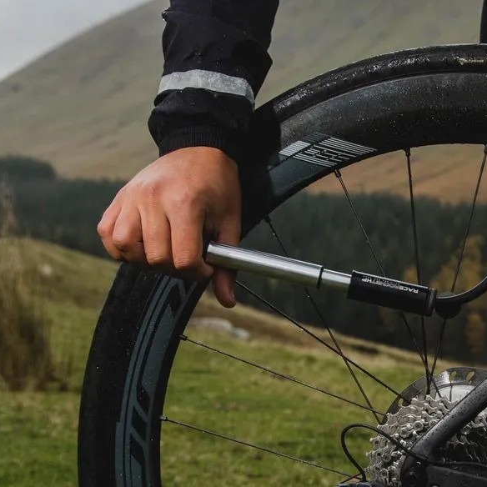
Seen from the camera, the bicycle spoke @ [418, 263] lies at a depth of 4.1 ft.
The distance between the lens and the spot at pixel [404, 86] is 3.9 ft.
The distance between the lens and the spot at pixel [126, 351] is 4.1 ft.
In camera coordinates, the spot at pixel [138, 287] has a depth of 4.0 ft.
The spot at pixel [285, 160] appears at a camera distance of 4.0 ft.
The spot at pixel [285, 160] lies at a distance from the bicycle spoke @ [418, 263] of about 0.6 ft.
